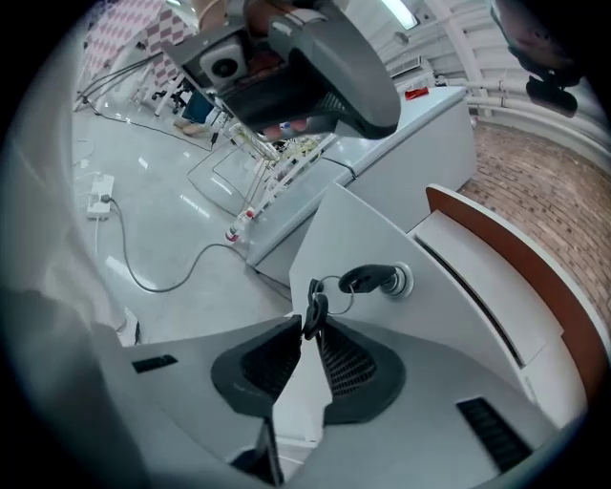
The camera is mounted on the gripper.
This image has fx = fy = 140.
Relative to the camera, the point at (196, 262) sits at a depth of 52.4 centimeters.
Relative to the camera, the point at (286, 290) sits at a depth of 86.5 centimeters.
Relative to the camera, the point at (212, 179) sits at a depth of 97.3 centimeters.
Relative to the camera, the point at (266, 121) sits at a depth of 8.3 centimeters.
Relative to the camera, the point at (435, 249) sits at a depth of 21.6 centimeters.
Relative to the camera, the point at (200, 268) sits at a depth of 52.4 centimeters.
